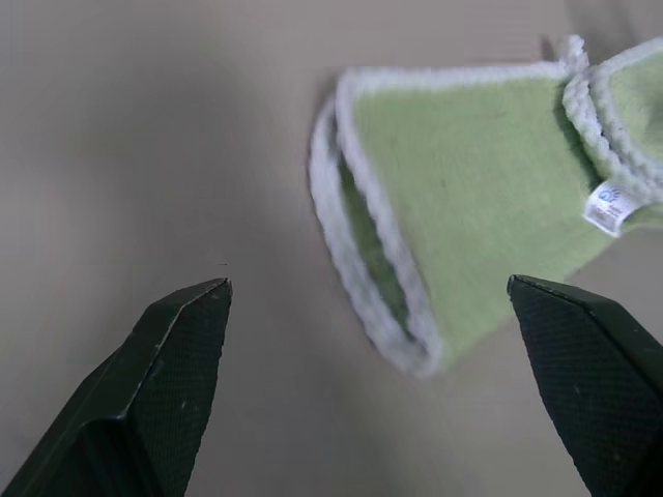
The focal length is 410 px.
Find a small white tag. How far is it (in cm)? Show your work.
Position in the image: (612, 205)
Endpoints: (590, 196), (625, 220)
Size in pixels = sqrt((625 - 590)**2 + (220 - 196)**2) = 42 px
True size ~ 2.3 cm
Distance from the camera = focal length * true size / size in pixels = 410 * 2.3 / 42 = 22.5 cm
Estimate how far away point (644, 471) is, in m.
0.06
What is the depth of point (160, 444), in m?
0.06
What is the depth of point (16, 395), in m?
0.09
